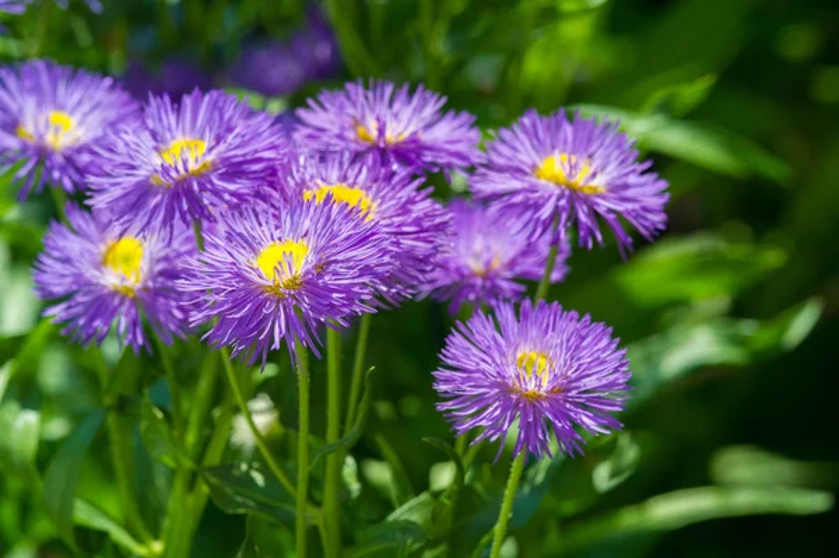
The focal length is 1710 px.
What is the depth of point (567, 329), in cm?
37.4
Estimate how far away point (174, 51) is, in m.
0.598
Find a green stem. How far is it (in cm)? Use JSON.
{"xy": [253, 425], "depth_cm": 40.4}
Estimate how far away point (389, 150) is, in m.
0.418
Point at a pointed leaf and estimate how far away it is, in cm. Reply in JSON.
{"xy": [69, 474], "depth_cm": 44.8}
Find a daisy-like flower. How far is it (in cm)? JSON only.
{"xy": [284, 274], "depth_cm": 36.2}
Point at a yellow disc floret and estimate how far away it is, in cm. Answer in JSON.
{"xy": [565, 176], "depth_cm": 41.0}
